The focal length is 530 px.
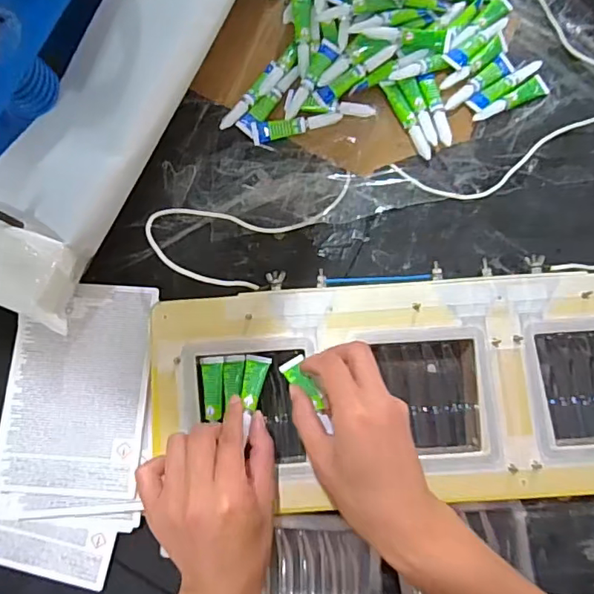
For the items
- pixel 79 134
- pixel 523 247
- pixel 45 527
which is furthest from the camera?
pixel 523 247

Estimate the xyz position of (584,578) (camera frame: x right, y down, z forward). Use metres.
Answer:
(0.228, 0.223, 0.449)

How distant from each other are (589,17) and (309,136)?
0.300m

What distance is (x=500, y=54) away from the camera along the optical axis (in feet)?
1.623

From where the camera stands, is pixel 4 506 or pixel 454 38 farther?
pixel 454 38

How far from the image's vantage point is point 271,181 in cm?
48.1

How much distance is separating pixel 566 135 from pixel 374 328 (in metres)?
0.262

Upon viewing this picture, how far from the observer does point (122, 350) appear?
1.446 feet

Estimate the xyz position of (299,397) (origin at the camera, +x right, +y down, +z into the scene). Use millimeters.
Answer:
(1, 72, 391)

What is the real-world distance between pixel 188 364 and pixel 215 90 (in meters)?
0.259

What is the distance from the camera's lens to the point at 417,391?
43.8cm

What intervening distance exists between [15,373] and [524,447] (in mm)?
411

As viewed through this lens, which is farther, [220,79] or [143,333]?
[220,79]

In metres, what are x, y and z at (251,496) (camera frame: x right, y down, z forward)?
(-0.031, 0.129, 0.353)

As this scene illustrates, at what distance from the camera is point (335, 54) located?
474 mm

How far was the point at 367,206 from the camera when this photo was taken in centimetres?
48.0

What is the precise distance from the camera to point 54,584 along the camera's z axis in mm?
436

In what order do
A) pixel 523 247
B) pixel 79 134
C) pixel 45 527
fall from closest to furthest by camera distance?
pixel 79 134
pixel 45 527
pixel 523 247

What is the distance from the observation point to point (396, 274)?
47.6 centimetres

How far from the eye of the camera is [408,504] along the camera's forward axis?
33.4 centimetres

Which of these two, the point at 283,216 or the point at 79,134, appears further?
the point at 283,216

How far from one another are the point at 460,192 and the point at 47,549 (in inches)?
18.35

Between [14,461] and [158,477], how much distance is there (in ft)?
0.474
